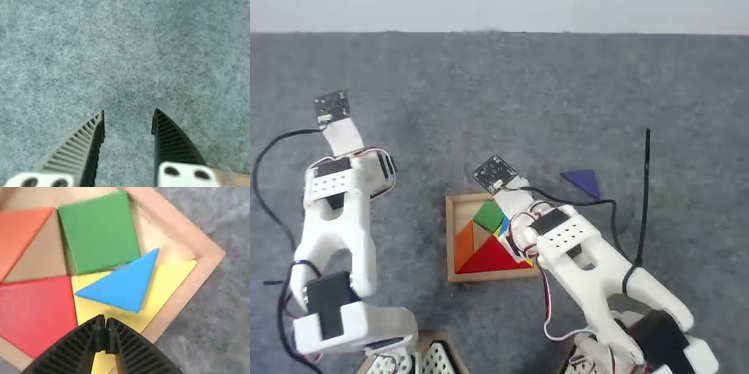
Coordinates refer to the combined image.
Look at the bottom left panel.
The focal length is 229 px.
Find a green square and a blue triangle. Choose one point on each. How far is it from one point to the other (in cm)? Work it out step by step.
Green square: at (98, 232), depth ≈ 11.9 cm
Blue triangle: at (123, 287), depth ≈ 12.1 cm
Gap in the image plane ≈ 3.1 cm
Depth gap = 12.1 − 11.9 = 0.2 cm
Straight-line distance = √(gap in the image plane² + depth gap²) = √(3.1² + 0.2²) = 3.1 cm
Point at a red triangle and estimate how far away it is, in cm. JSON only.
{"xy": [22, 312], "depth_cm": 12.3}
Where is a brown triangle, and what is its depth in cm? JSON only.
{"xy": [42, 258], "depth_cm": 12.0}
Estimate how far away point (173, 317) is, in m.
0.130
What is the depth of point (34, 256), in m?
0.119
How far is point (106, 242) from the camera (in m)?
0.119
